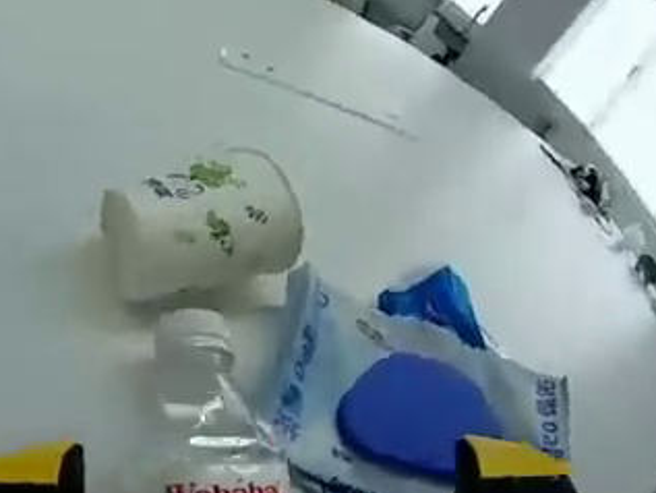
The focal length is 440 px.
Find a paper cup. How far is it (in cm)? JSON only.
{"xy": [212, 222], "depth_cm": 18.9}
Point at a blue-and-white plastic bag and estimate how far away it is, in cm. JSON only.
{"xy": [332, 336], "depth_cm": 23.6}
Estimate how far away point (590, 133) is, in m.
2.029
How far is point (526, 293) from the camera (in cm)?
45.7
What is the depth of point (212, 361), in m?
0.159
